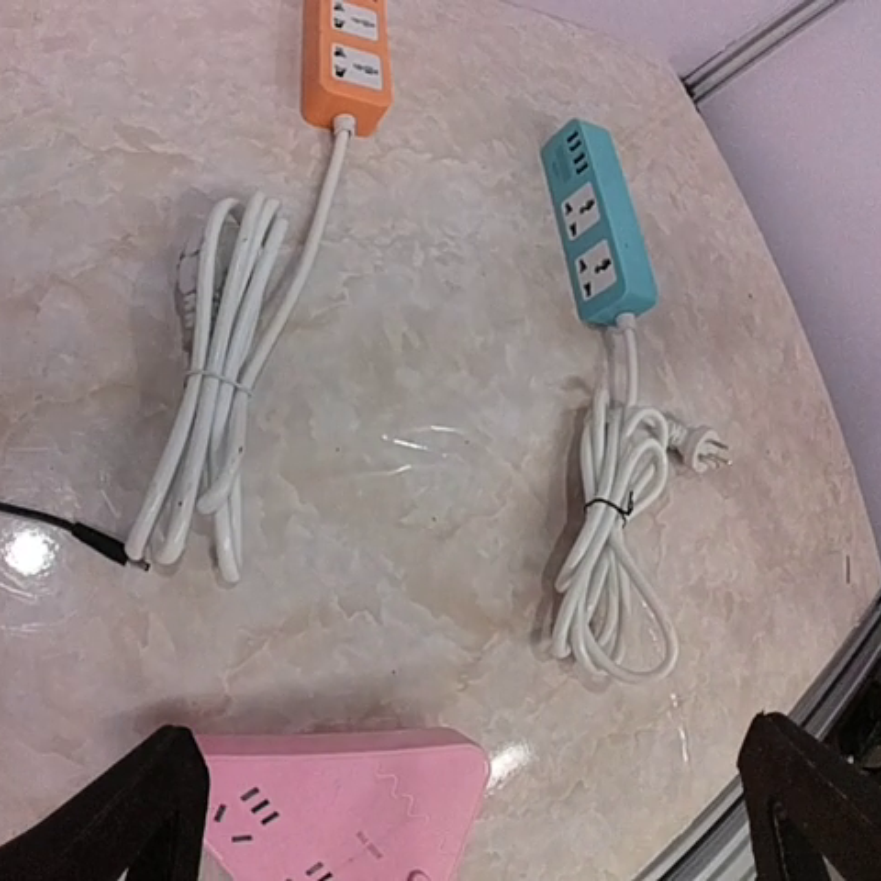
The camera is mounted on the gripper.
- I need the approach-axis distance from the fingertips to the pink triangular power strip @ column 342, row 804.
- 7.6 cm
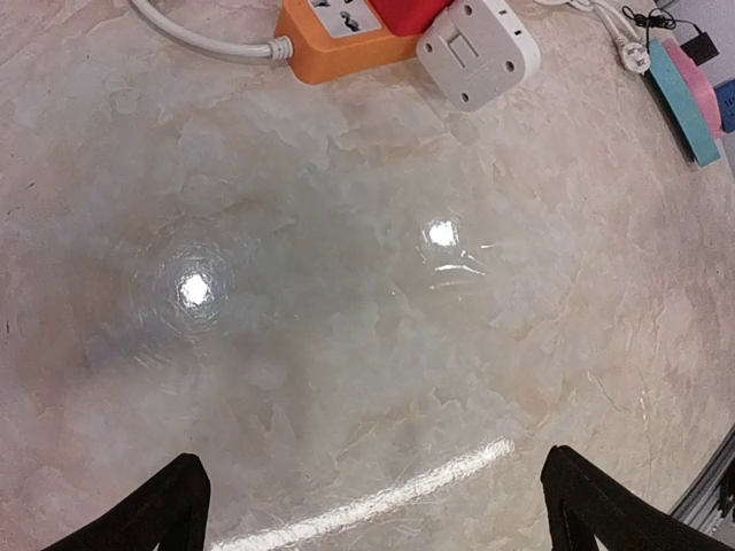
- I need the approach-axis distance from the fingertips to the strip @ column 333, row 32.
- 16.7 cm
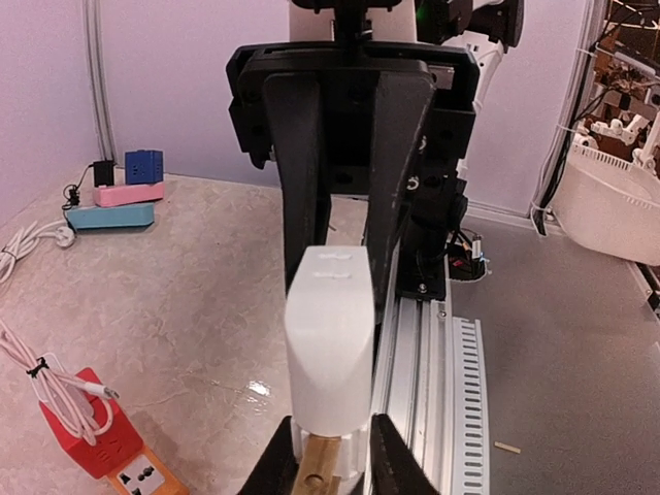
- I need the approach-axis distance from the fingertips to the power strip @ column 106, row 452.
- 6.2 cm
